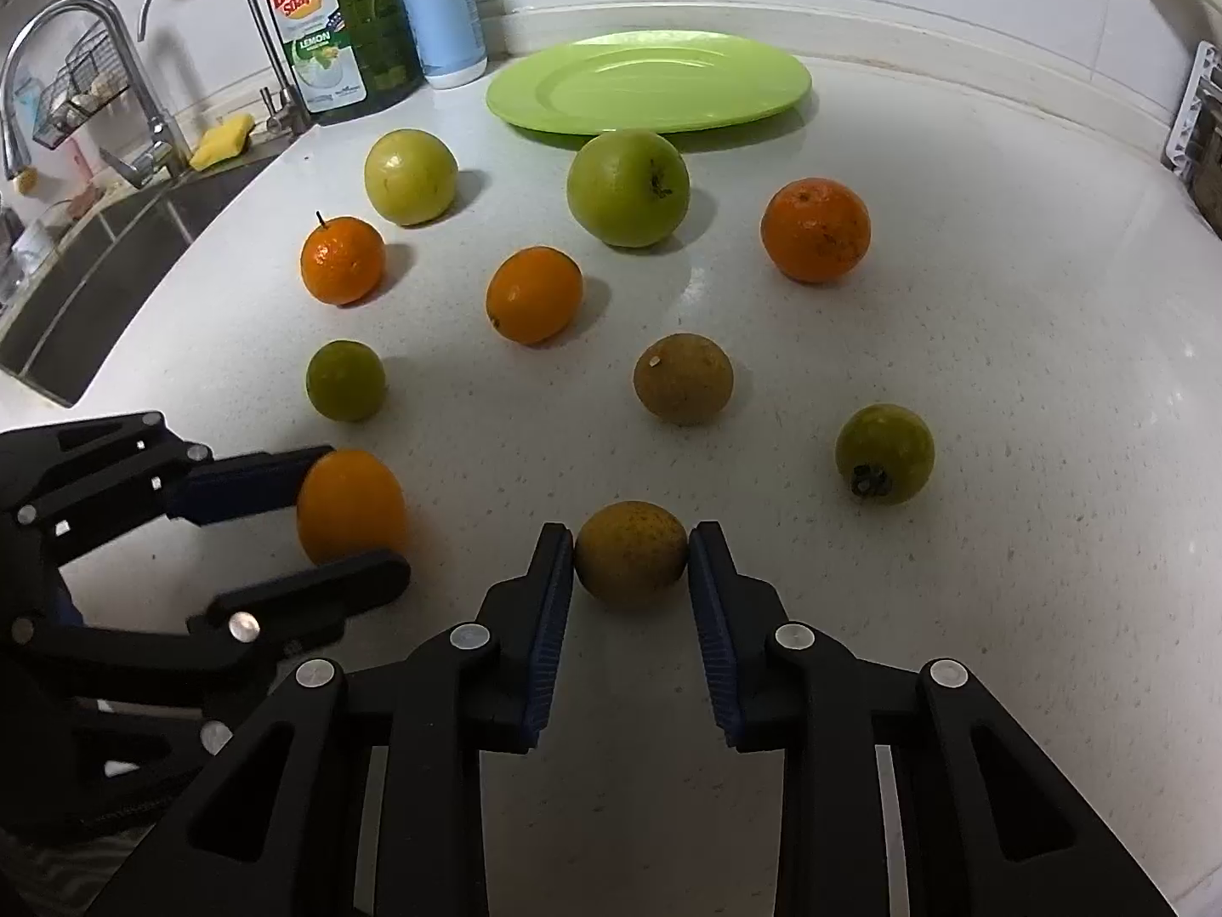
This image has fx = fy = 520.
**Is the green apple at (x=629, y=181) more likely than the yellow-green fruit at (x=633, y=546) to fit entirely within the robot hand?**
No.

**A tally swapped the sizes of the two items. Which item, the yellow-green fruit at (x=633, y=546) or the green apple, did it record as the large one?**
The yellow-green fruit.

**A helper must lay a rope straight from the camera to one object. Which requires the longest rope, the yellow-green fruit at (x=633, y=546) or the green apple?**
The green apple.

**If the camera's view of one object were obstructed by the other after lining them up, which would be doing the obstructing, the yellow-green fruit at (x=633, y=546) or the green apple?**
The yellow-green fruit.

